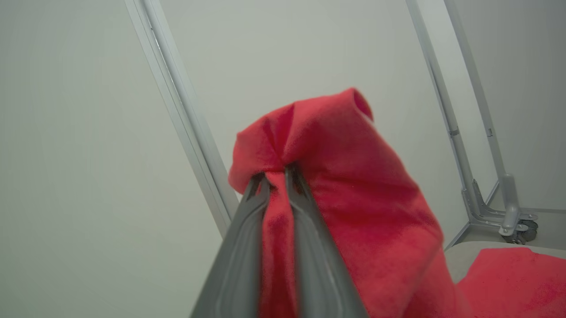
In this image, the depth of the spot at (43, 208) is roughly 35.4 centimetres.
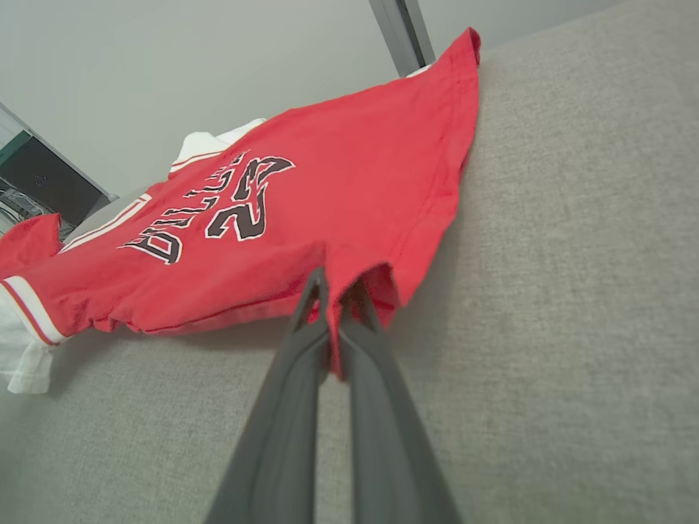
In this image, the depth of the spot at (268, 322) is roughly 20.0 centimetres.
